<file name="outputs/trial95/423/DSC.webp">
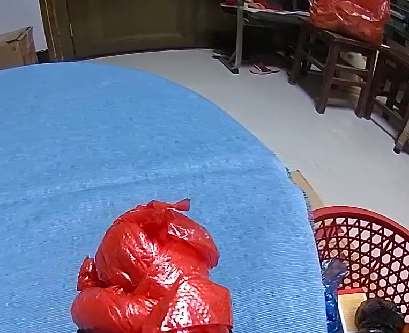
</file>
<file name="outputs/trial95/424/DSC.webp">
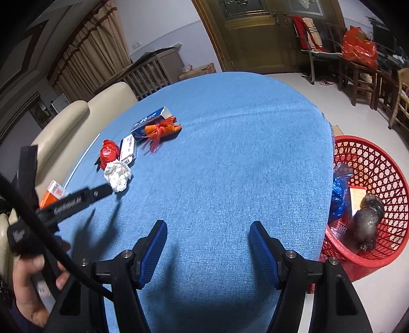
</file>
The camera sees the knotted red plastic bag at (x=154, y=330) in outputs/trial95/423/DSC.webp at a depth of 77 millimeters.
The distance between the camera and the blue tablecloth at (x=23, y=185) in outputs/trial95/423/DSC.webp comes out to 278 millimeters.
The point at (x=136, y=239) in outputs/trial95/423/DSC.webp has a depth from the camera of 97 millimeters.
